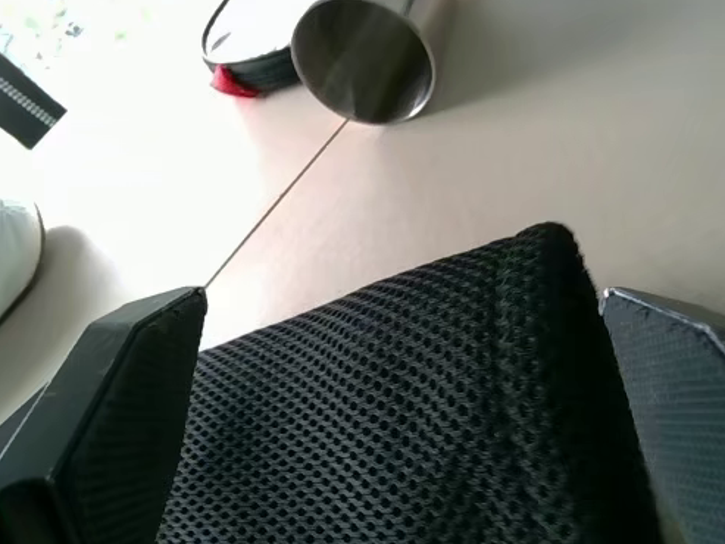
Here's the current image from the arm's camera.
deeper object, the pouch at pixel <393, 441> vs the point at <641, 381> = the pouch at pixel <393, 441>
range to the point at <187, 337> = 8.9 cm
camera range to the point at <62, 427> = 6.1 cm
range to the point at <478, 156> = 21.2 cm
more remote of the point at <521, 58> and the point at <75, 252> = the point at <75, 252>
the point at <472, 278> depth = 11.1 cm
spatial distance the pouch at pixel <393, 441> to the point at <75, 252> = 33.0 cm
